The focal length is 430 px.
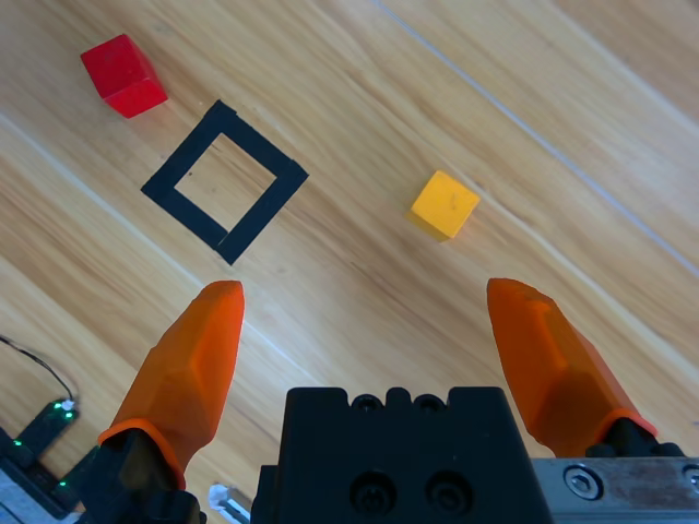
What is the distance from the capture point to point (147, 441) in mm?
85

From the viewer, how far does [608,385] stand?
0.314 ft

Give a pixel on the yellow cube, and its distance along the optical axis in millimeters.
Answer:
(446, 203), 331 millimeters

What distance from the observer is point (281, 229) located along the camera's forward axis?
36.6 centimetres

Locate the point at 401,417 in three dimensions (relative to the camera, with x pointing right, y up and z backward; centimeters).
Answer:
(0.9, -2.6, -7.7)

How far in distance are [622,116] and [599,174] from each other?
2.21 inches

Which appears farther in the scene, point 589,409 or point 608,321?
point 608,321

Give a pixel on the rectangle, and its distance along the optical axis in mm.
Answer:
(224, 182), 366 mm

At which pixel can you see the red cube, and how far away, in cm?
[125,75], 32.5 cm

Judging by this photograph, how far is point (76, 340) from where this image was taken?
36.0cm

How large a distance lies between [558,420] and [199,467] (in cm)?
33.7

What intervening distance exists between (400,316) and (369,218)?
0.087m

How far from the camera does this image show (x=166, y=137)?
1.200ft

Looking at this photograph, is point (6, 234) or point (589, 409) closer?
point (589, 409)

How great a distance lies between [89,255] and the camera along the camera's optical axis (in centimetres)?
36.2

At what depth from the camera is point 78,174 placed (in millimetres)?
363

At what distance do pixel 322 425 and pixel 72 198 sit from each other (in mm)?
380

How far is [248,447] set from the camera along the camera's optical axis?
1.186ft

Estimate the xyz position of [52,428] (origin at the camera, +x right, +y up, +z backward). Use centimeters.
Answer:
(-24.2, -12.8, -34.5)

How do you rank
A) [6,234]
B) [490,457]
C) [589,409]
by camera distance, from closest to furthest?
[490,457]
[589,409]
[6,234]
